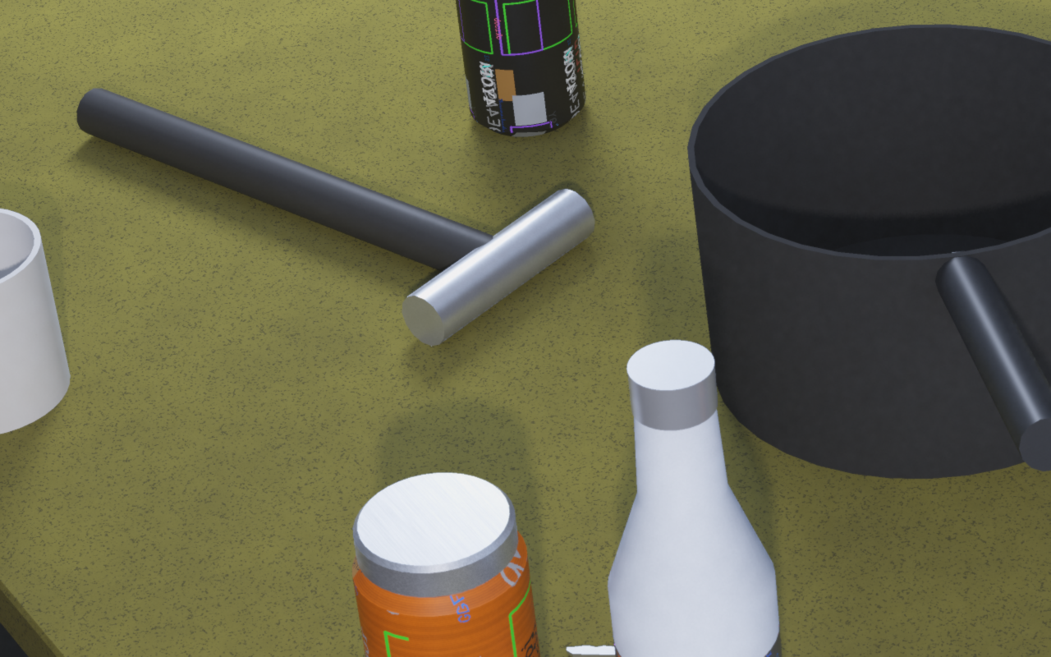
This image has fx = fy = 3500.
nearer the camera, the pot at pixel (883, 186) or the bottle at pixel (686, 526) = The bottle.
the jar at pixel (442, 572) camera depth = 1.26 m.
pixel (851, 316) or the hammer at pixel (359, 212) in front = Pixel (851, 316).
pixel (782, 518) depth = 1.50 m.
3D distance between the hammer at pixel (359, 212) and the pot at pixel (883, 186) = 0.26 m.
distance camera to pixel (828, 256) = 1.46 m.
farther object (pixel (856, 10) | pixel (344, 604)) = Pixel (856, 10).
